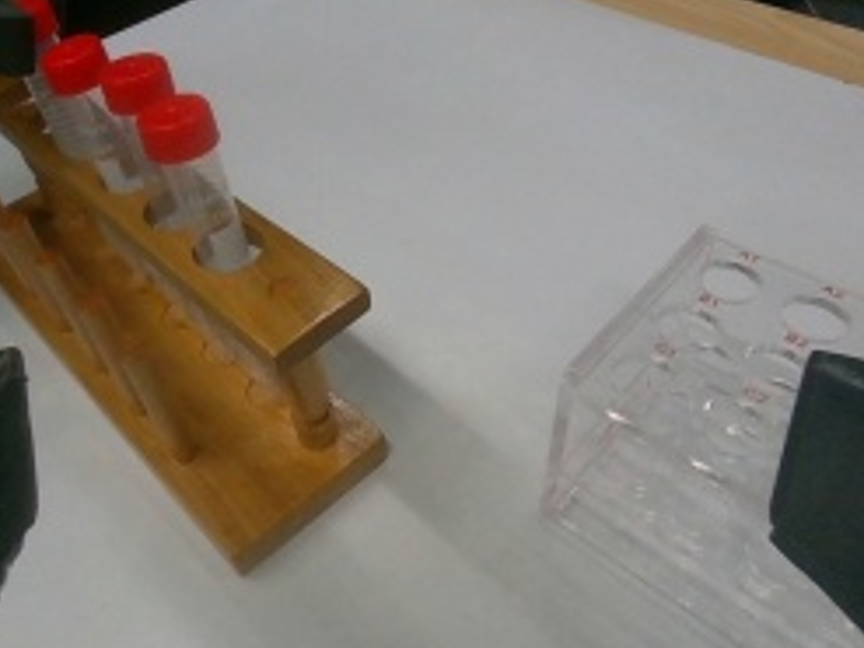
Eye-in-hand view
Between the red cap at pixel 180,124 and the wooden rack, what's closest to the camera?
Of the red cap at pixel 180,124 and the wooden rack, nearest the camera position is the red cap.
